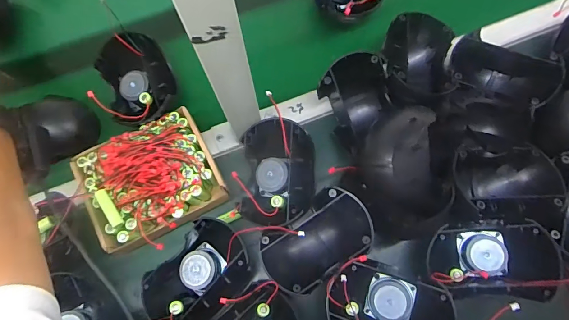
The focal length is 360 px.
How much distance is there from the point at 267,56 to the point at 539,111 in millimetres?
422

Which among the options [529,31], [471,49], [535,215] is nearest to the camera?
[535,215]

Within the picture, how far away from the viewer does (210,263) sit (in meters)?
0.43

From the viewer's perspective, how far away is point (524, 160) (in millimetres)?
467

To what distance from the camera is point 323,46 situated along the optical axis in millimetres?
600

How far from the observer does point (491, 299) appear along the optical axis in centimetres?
42.5

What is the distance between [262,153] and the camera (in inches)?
18.70

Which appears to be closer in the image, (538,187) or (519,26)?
(538,187)

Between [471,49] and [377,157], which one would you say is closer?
[377,157]

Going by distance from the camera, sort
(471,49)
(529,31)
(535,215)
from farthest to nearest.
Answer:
(529,31), (471,49), (535,215)

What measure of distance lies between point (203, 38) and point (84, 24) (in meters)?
0.59

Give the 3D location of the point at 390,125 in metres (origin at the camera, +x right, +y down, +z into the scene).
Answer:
(0.123, -0.040, 0.417)

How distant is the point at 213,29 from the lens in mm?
274

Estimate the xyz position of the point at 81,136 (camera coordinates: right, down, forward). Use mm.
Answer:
(-290, -33, 513)

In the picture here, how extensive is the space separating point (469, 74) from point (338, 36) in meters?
0.21

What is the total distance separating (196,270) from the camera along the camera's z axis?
16.71 inches

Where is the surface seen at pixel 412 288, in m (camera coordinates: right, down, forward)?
(0.153, 0.154, 0.428)

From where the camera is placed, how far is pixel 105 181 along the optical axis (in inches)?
17.74

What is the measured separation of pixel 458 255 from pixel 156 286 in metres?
0.38

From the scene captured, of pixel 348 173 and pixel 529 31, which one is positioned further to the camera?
pixel 529 31

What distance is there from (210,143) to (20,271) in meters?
0.29

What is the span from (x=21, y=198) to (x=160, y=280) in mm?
184

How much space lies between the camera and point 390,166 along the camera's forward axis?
1.321 ft
